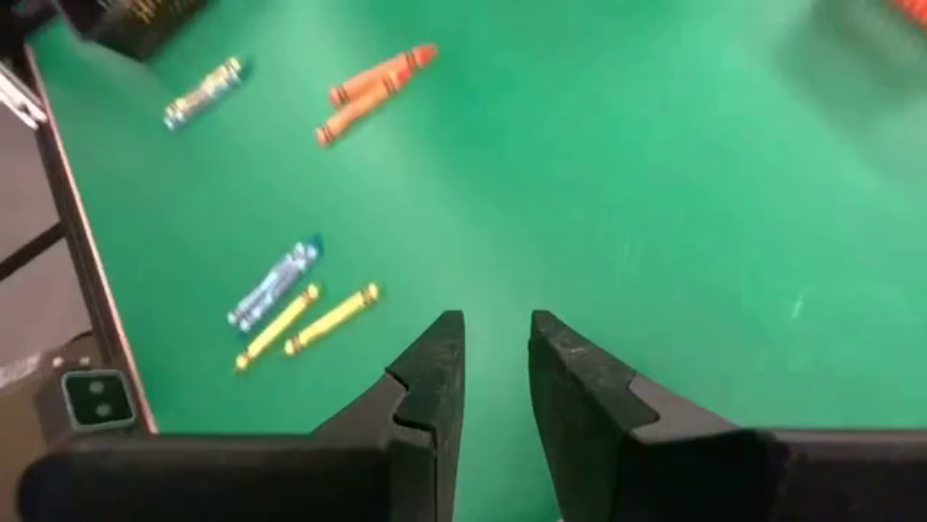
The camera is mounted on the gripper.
Q1. To grab the orange-red crayon at pixel (413, 58), should the operator jog the gripper to the right or left, as seen in the camera image?
A1. Left

Q2. Treating the image as a 2D array with row 0 at the bottom, is the orange-red crayon at pixel (413, 58) in a lower-numbered row than the yellow-gold crayon at pixel (365, 296)?
A2. No

Q3. With pixel x growing to the right, is the yellow-gold crayon at pixel (365, 296)'s x-coordinate smaller or larger than the gripper's in the camera image?
A3. Smaller

